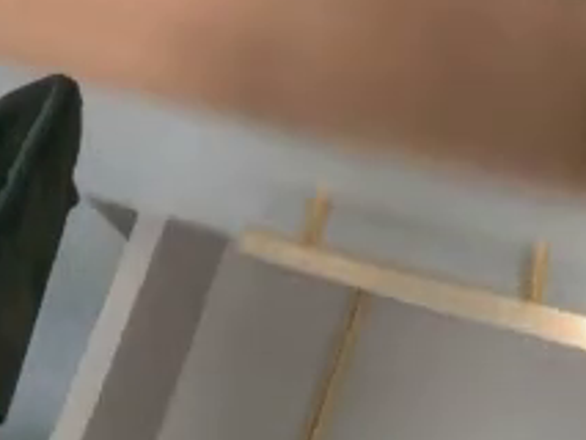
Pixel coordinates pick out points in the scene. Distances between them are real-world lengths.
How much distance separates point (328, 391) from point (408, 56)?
1.383 feet

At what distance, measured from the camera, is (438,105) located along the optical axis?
26.1cm

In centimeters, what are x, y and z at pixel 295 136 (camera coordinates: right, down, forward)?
(0.1, -2.5, 26.6)

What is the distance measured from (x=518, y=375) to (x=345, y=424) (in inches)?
4.99

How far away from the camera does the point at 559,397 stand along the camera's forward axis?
0.630 m

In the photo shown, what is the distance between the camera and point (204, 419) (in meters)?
0.657

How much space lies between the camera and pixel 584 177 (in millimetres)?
248

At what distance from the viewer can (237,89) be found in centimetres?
27.1

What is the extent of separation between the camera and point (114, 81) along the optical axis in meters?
0.278

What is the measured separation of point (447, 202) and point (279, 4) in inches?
3.20

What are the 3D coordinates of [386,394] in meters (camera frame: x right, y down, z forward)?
(0.068, 0.122, 0.649)

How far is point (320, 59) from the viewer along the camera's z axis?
0.890ft

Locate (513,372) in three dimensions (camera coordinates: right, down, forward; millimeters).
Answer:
(157, 107, 639)

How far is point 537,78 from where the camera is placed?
0.260 metres

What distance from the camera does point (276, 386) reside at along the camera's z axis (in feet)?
2.170
